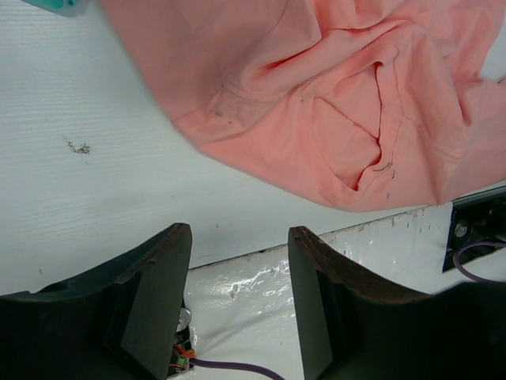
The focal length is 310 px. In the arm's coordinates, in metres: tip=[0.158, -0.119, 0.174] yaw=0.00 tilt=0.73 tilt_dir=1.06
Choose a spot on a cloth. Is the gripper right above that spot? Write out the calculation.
Cloth: at (356, 104)
Spot straight below the gripper: (175, 170)
Error right in the image ≈ 0.192 m
Error up in the image ≈ 0.062 m
Image right, in the arm's axes = (cos(yaw), sin(yaw)) = (cos(0.00), sin(0.00)) = (1.000, 0.000)
Image up, in the arm's axes = (-sin(yaw), cos(yaw)) = (0.000, 1.000)
Move = error right × image right + error up × image up = 0.192 × (1.000, 0.000) + 0.062 × (0.000, 1.000) = (0.192, 0.062) m
Target = tip + move = (0.158, -0.119) + (0.192, 0.062) = (0.350, -0.057) m
Length of the move = √(0.192² + 0.062²) = 0.202 m
Lined up (within 0.02 m)? 0.202 ≥ 0.02, so no
